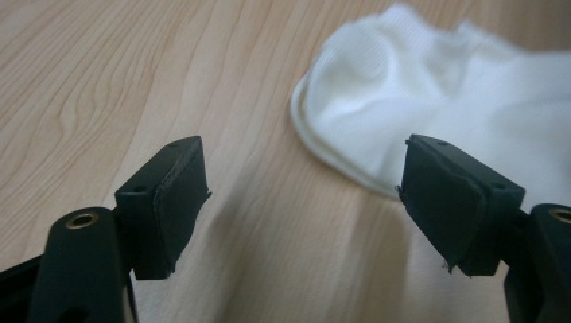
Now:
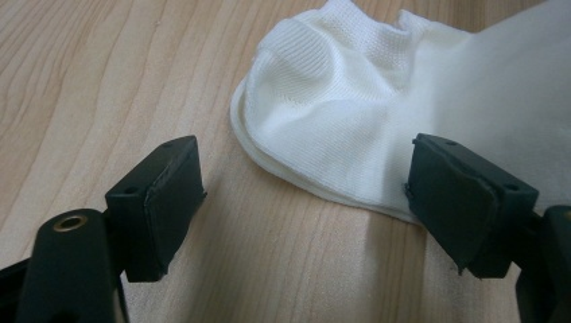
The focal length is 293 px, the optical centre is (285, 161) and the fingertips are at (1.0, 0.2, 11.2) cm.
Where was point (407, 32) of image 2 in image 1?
[461, 43]
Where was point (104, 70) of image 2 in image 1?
[188, 66]
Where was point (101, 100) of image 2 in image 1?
[186, 92]
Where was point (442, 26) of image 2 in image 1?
[496, 42]
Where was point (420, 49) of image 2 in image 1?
[472, 59]
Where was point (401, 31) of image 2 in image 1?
[456, 41]
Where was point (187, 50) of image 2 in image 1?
[261, 52]
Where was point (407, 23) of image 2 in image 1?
[464, 34]
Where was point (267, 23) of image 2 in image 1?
[334, 28]
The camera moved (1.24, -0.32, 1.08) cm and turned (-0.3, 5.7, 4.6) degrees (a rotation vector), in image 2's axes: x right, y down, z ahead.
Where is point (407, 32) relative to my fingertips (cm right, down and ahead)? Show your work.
Same point in image 1: (461, 43)
Lens distortion: too large to triangulate
Depth by eye ≈ 10.9 cm
Right of the camera = (x − centre x) × depth ÷ focal length = (407 − 285) × 10.9 ÷ 293 = 4.5 cm
Down from the camera = (y − centre y) × depth ÷ focal length = (32 − 161) × 10.9 ÷ 293 = -4.8 cm
From the fingertips = (right, down, depth) − fingertips = (4.5, -4.8, 10.9) − (1.0, 0.2, 11.2) = (3.5, -5.0, -0.3) cm
If I closed now, would that point be between the fingertips? no
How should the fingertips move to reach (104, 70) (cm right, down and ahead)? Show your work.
Same point in image 1: (188, 66)
Lens distortion: small
With the camera's turn undone = (188, 66) rotated by (0.3, -5.7, -4.6) degrees = (146, 70)
Shift in x = 146 − 104 = 42 px
Pixels from centre = 146 − 285 = -139 px
Depth = (focal length × move right − pixels from centre × move ahead) ÷ shift = (293 × 1.24 − (-139) × 1.08) ÷ 42 = (363.32 − (-150.12)) ÷ 42 = 513.44 ÷ 42 = 12.2 cm
Right of the camera = (x − centre x) × depth ÷ focal length = (104 − 285) × 12.2 ÷ 293 = -7.5 cm
Down from the camera = (y − centre y) × depth ÷ focal length = (70 − 161) × 12.2 ÷ 293 = -3.8 cm
From the fingertips = (right, down, depth) − fingertips = (-7.5, -3.8, 12.2) − (1.0, 0.2, 11.2) = (-8.5, -4.0, 1.0) cm
If I closed now, would that point be between the fingertips? no
